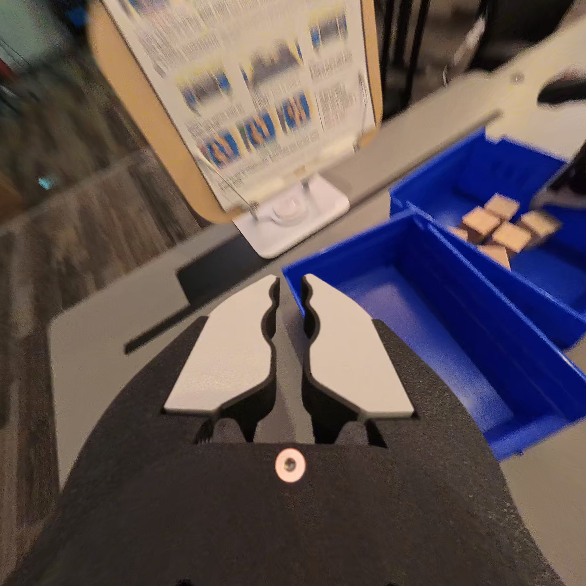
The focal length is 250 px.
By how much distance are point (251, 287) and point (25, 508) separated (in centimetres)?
166.3

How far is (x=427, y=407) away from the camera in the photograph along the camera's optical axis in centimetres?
6.5

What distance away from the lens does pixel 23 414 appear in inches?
48.08

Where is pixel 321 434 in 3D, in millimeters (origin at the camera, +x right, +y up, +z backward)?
(38, -189, -328)

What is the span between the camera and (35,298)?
160.8cm

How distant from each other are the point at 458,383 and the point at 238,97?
1.527ft

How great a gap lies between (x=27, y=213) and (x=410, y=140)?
304.5cm

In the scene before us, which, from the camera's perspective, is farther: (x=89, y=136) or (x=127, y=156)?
(x=89, y=136)

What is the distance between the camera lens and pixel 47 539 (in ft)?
0.14

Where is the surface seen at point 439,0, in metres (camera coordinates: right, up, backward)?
(1.581, 3.157, -2.651)

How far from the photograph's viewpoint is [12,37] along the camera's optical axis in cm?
406.2

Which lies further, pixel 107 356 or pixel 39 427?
pixel 39 427

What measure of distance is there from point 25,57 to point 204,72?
7.14 m

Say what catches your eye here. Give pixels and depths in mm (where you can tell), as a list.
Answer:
- clear stand [295, 215]
- grey table [95, 349]: 456 mm

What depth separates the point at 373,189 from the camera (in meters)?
0.53

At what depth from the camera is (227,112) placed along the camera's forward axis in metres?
0.31

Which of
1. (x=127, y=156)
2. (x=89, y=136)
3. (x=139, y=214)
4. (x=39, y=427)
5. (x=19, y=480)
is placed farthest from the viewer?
(x=89, y=136)

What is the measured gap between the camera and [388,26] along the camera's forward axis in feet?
4.91
